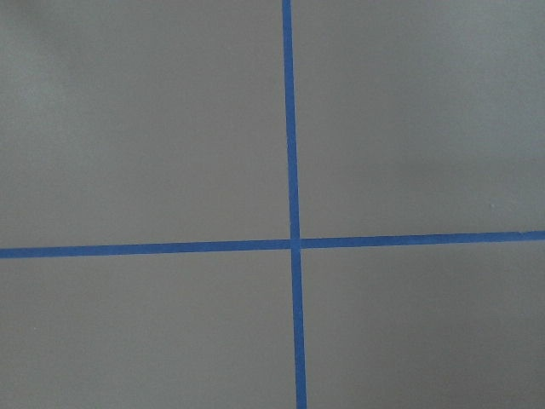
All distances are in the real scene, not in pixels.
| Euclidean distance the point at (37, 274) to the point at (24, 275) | 0.5 inches. |
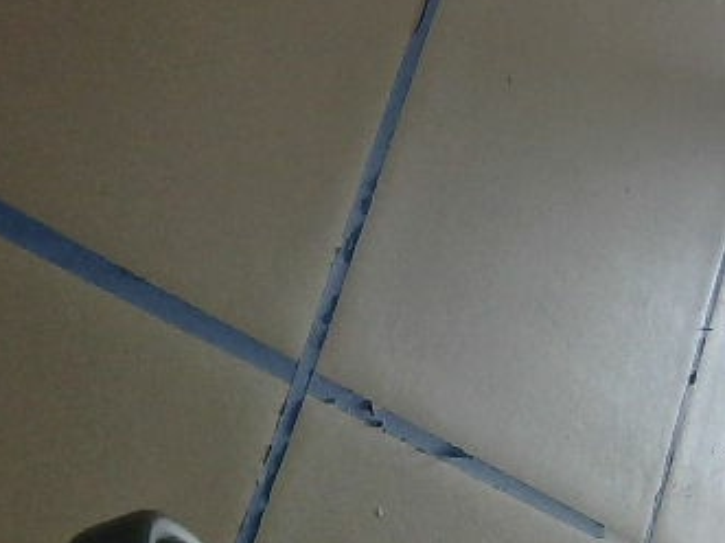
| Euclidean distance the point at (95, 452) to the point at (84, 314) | 1.9 inches. |
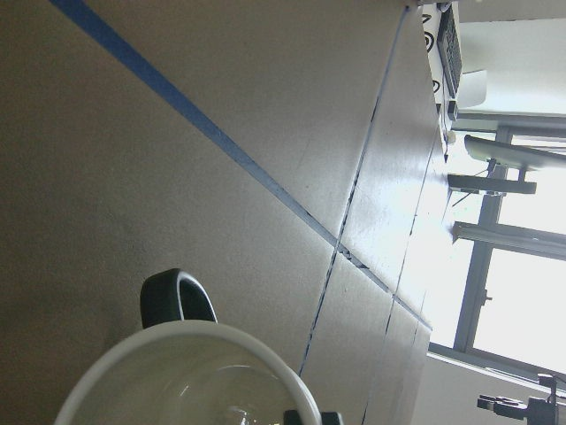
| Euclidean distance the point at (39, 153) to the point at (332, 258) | 14.0 inches. |
